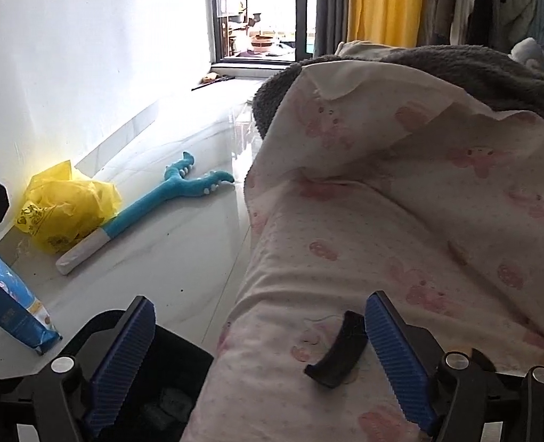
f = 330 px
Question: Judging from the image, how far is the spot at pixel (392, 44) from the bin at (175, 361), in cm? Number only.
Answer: 185.4

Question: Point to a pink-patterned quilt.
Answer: (420, 222)

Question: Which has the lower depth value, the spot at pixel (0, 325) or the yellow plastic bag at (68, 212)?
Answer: spot at pixel (0, 325)

